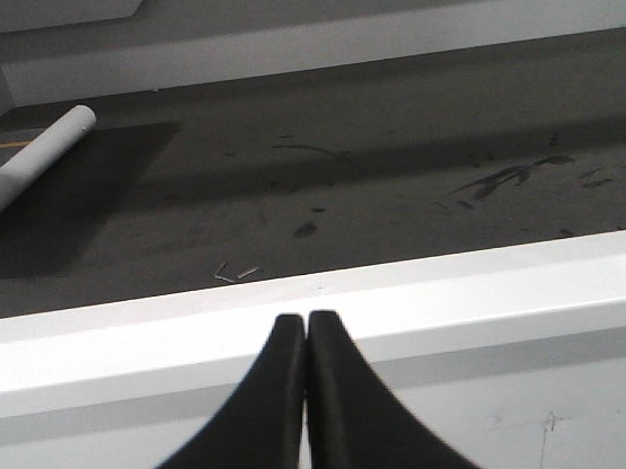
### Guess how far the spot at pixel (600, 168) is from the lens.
Close to 0.497 m.

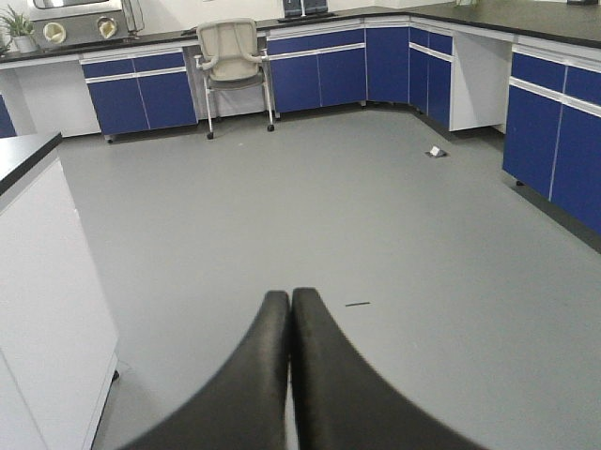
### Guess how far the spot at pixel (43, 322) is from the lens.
Close to 1.054 m.

